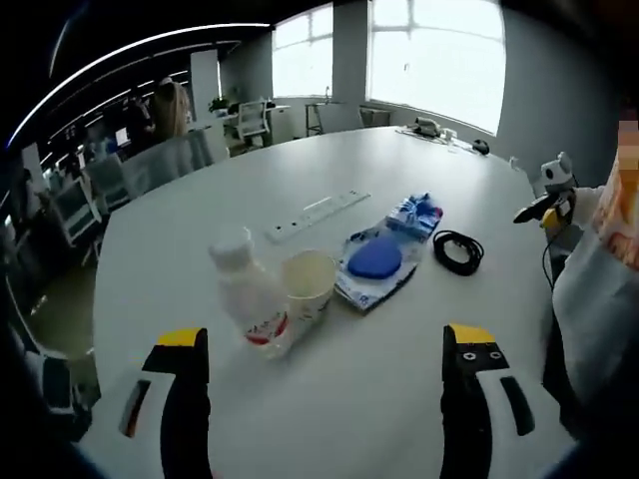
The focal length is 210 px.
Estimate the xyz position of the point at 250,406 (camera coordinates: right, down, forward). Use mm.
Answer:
(-86, 194, 171)

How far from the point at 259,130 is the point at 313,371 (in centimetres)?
333.6

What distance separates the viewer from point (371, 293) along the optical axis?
0.945 feet

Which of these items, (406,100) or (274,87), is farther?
(274,87)

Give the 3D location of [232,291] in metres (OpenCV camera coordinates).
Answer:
(-0.068, 0.040, 0.139)

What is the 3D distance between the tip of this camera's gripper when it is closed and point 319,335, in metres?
0.149

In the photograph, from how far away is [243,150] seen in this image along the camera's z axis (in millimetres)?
3116

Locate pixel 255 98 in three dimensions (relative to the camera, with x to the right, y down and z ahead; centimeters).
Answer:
(-167.5, -330.0, 402.7)

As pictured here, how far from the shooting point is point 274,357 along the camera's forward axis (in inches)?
8.78

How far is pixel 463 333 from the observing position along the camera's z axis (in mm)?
85

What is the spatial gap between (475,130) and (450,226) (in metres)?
2.020

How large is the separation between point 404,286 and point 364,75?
2.926m

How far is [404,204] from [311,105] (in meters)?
2.857

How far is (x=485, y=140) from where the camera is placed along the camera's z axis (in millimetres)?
1539

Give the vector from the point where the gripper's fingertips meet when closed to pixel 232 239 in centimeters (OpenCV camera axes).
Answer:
(-5.9, -4.8, 0.5)

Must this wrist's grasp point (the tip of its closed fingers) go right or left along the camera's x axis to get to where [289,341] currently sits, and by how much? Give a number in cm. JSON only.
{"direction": "left", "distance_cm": 4.2}

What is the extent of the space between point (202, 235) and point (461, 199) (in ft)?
2.385

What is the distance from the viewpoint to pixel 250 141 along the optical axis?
3.121m

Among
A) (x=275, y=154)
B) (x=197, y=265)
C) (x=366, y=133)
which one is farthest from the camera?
(x=366, y=133)

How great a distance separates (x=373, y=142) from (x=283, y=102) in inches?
138.57

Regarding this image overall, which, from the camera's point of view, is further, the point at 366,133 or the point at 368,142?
the point at 366,133

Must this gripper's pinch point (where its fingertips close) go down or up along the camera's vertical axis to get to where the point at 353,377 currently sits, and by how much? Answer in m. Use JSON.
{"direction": "down", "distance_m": 0.116}

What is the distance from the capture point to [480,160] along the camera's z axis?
1010mm

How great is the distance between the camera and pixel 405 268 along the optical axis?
32.7 centimetres

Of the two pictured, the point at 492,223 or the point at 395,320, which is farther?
the point at 492,223

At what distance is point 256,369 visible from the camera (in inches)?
8.25

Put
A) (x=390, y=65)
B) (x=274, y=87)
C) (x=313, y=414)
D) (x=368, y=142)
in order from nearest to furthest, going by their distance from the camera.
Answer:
(x=313, y=414) → (x=368, y=142) → (x=390, y=65) → (x=274, y=87)
